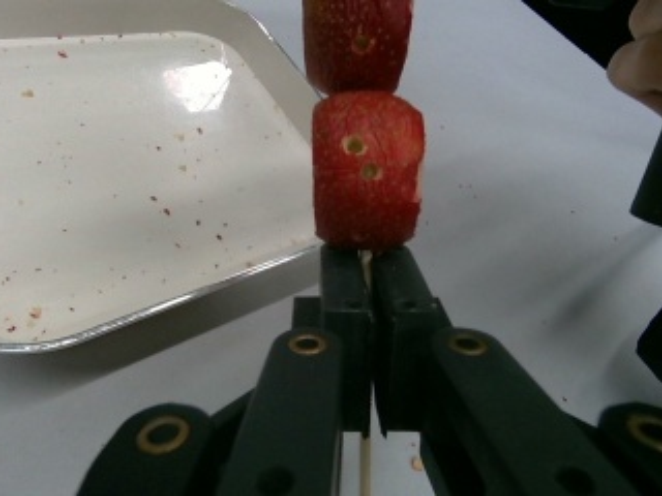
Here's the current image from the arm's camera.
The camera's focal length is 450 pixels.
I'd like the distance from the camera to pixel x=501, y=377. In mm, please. Approx. 63 mm
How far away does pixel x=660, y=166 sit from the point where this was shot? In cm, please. Approx. 15.1 cm
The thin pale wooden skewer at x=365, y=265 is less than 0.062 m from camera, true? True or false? False
